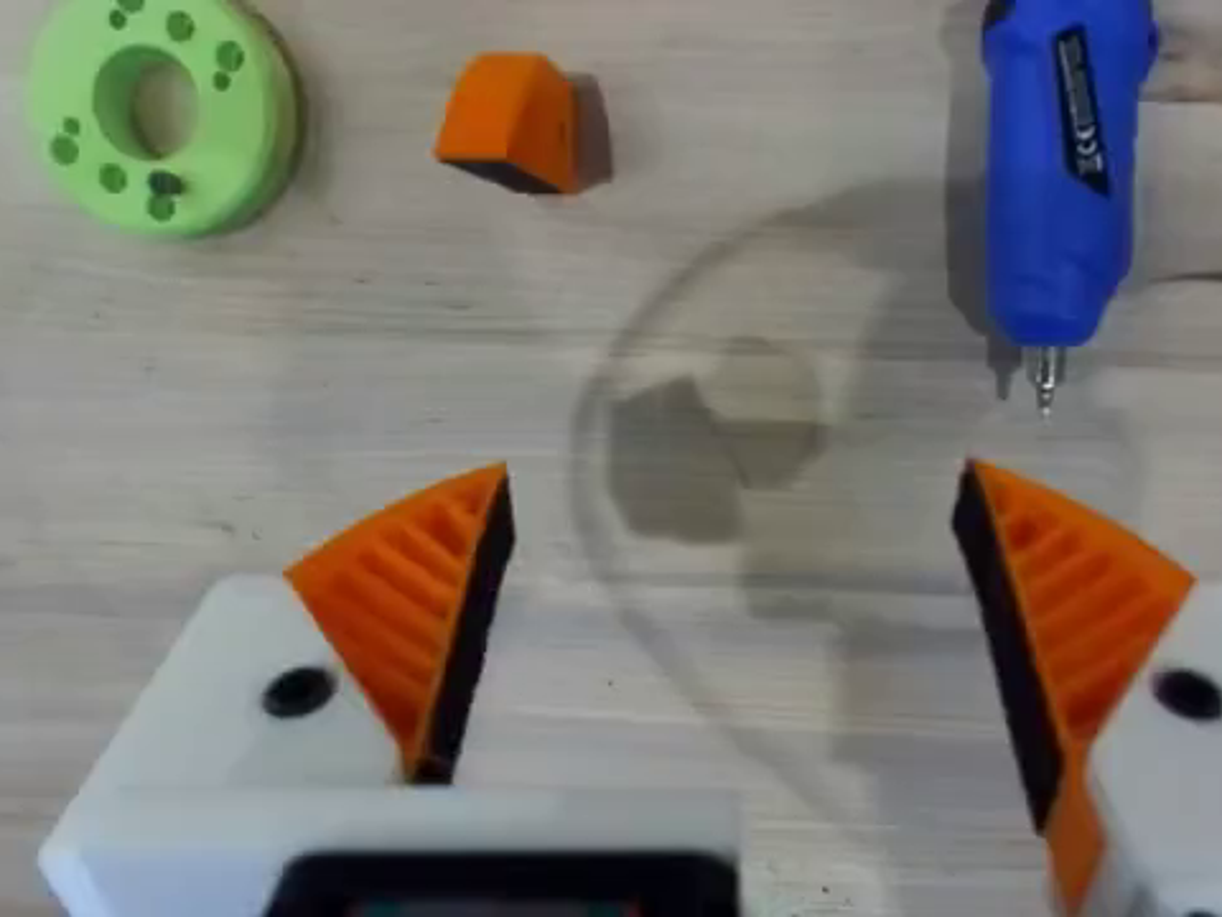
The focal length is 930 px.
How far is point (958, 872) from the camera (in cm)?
37.1
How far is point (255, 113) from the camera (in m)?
0.316
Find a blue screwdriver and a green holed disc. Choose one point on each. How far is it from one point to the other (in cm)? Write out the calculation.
Blue screwdriver: at (1070, 49), depth ≈ 28.0 cm
Green holed disc: at (192, 192), depth ≈ 32.2 cm
Difference in the image plane ≈ 28.9 cm
Depth difference = 32.2 - 28.0 = 4.2 cm
Distance = √(difference in the image plane² + depth difference²) = √(28.9² + 4.2²) = 29.2 cm
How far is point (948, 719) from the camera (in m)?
0.361
